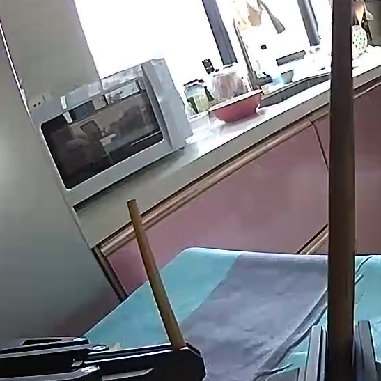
The range from the camera to the microwave at (117, 125) is 1.028 m.
In the depth comparison of the darker chopstick at (341, 204) and the spot at pixel (118, 197), the closer one is the darker chopstick at (341, 204).
The camera is separated from the spot at pixel (263, 299) by 0.456 m.
The picture puts the spot at pixel (57, 370) at a depth of 0.193 m.
In this image, the depth of the spot at pixel (328, 92) is roughly 1.234 m.
The spot at pixel (222, 334) appears at a camera distance of 0.433 m.
